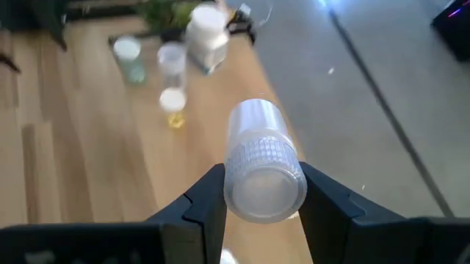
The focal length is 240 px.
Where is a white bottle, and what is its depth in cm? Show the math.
Pixel: (208, 36)
Endpoints: (186, 38), (228, 38)
Size in the image = 228 - 186 = 42 px
True size ≈ 5.4 cm
Depth = focal length * true size / size in the image = 240 * 5.4 / 42 = 30.9 cm
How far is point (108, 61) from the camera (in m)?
0.48
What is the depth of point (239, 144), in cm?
9.6
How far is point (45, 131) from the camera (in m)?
0.41
